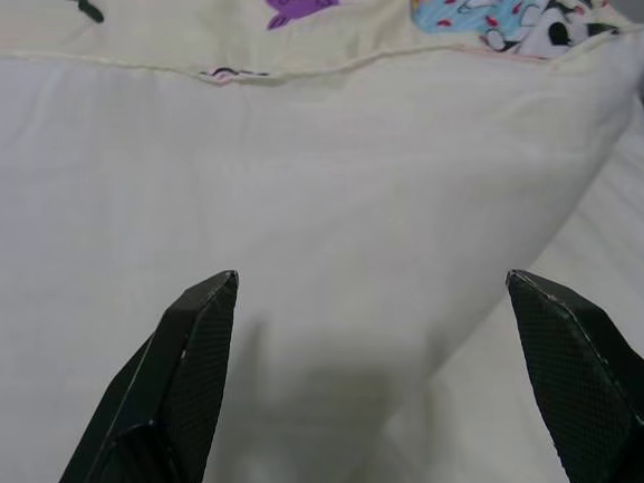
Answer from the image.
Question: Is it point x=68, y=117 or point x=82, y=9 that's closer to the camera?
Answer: Point x=68, y=117.

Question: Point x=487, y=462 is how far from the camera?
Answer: Approximately 255 mm.

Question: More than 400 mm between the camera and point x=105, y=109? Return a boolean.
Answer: False

